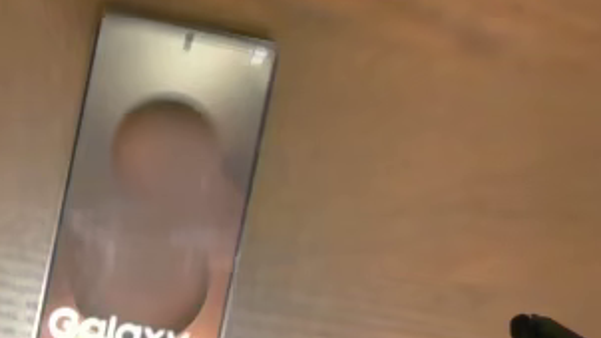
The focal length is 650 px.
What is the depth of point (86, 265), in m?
0.265
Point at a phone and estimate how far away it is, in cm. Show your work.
Location: (128, 329)
Edges: (63, 204), (239, 238)
Apparent span = sqrt((239 - 63)^2 + (238 - 204)^2) = 179 px
Physical span ≈ 7.5 cm
Depth = focal length * physical span / apparent span = 650 * 7.5 / 179 = 27.2 cm
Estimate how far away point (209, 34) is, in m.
0.277
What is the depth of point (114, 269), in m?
0.266
